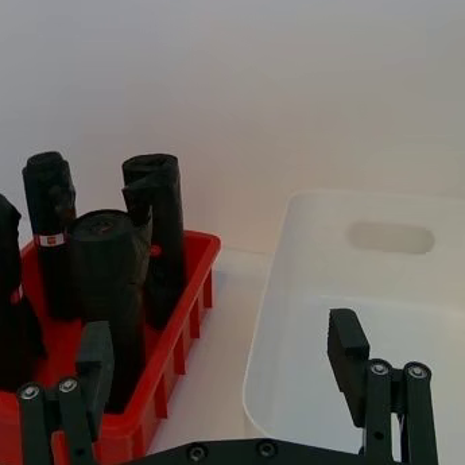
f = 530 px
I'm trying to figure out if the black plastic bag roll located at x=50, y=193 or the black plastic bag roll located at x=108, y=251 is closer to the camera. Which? The black plastic bag roll located at x=108, y=251
